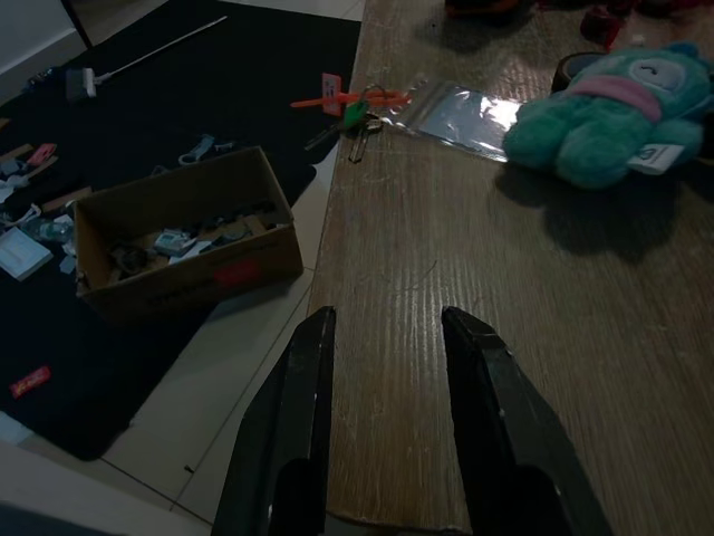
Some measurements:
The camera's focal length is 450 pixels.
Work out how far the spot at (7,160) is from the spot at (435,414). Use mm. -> They're about 1503 mm apart.
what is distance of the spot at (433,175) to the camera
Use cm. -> The spot at (433,175) sits about 23.8 cm away.
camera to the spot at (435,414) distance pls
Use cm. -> 16.1 cm, roughly.
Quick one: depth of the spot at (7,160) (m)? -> Close to 1.224 m.
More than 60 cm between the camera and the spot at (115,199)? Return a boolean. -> True
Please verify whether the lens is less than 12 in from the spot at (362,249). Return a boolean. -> True
